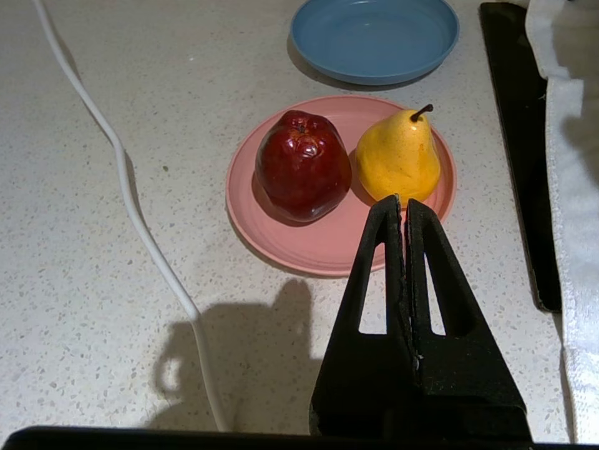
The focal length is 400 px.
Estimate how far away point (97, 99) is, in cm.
39.2
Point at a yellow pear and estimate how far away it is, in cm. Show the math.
Position in the image: (397, 152)
Edge pixels: (356, 163), (437, 153)
Apparent size = √((437 - 356)² + (163 - 153)²) = 82 px
Actual size ≈ 5.9 cm
Distance from the camera = focal length × actual size / apparent size = 400 × 5.9 / 82 = 28.8 cm
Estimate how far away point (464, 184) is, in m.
0.348
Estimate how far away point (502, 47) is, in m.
0.447
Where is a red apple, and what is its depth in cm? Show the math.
Position in the image: (302, 169)
Edge pixels: (277, 122), (330, 210)
Apparent size = √((330 - 277)² + (210 - 122)²) = 103 px
Actual size ≈ 7.1 cm
Distance from the camera = focal length × actual size / apparent size = 400 × 7.1 / 103 = 27.6 cm
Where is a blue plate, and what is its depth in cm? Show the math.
Position in the image: (374, 42)
Edge pixels: (293, 42), (455, 42)
Apparent size = 455 - 293 = 162 px
Actual size ≈ 17.3 cm
Distance from the camera = focal length × actual size / apparent size = 400 × 17.3 / 162 = 42.7 cm
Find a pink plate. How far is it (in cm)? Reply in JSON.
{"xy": [314, 247], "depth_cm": 30.1}
